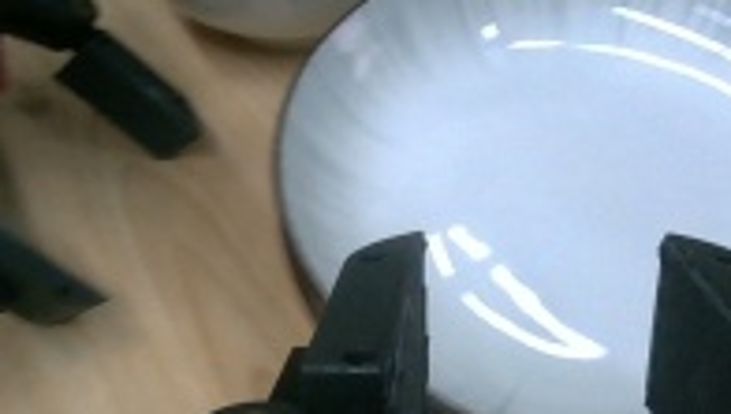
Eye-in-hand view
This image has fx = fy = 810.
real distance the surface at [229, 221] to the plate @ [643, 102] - 13.8 cm
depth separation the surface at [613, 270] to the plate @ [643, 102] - 3.8 cm
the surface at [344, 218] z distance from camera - 22.3 cm
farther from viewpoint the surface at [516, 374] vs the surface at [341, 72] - the surface at [341, 72]
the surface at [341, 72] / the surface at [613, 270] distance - 9.6 cm
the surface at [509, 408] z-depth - 19.0 cm
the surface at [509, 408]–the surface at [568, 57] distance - 13.0 cm
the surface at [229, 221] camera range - 25.1 cm
